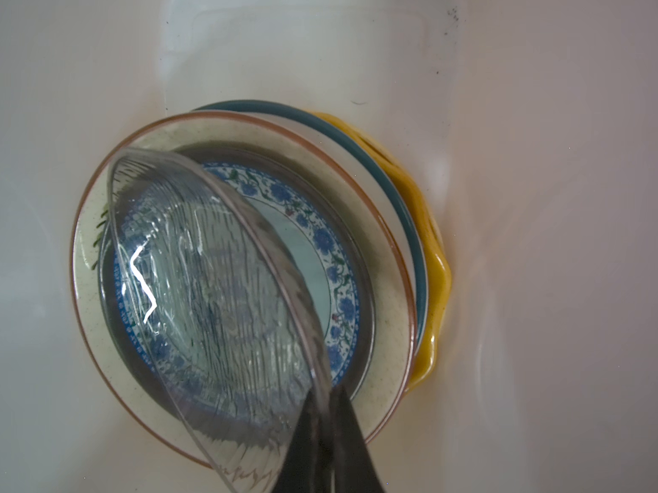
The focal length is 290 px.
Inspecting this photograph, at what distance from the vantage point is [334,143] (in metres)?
0.122

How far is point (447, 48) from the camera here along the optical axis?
0.527 ft

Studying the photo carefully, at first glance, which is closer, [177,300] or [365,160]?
[365,160]

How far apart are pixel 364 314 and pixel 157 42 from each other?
0.207m

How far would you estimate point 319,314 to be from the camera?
0.151 metres

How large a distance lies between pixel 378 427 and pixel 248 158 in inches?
5.20

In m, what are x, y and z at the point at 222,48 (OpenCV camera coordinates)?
(-0.067, -0.117, 0.176)

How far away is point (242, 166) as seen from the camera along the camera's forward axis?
129 mm

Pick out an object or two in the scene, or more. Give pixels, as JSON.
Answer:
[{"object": "clear glass plate", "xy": [215, 299]}]

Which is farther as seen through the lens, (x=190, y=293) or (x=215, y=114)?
(x=190, y=293)

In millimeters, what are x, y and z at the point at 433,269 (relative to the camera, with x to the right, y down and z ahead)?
(53, 11, 147)

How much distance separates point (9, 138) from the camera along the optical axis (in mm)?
218

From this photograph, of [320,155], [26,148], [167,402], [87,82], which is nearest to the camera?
[320,155]

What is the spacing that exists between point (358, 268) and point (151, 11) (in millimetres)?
203

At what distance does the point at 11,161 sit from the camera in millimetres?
223

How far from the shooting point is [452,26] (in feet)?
0.518

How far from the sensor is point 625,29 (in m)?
0.148

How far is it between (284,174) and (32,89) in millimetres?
231
